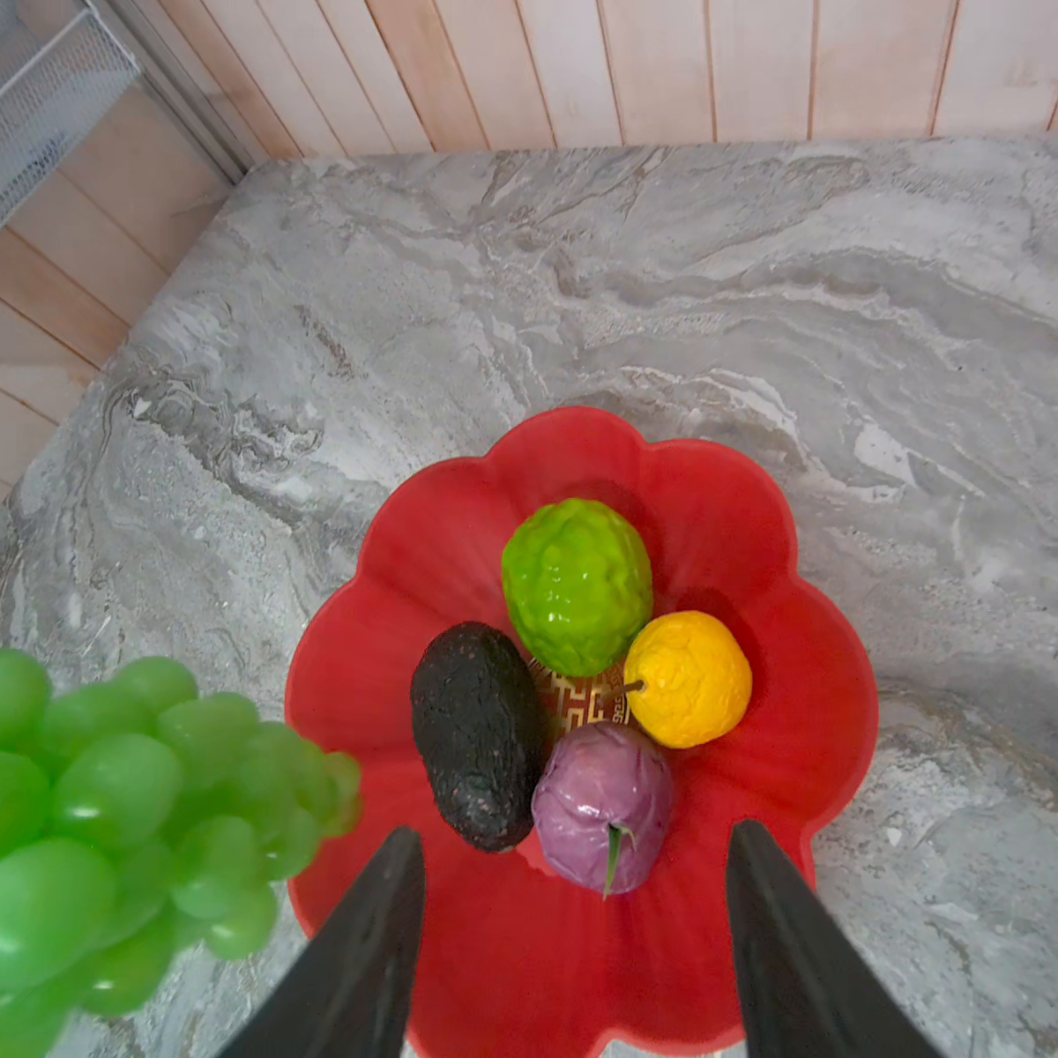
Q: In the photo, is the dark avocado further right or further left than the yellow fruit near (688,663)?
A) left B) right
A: A
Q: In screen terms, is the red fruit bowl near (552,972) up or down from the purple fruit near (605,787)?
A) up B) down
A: B
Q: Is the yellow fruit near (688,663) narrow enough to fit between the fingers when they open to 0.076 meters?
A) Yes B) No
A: A
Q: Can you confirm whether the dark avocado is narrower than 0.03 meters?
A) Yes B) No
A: B
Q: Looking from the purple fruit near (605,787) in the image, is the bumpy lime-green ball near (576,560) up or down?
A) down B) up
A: B
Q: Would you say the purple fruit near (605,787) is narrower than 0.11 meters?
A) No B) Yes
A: B
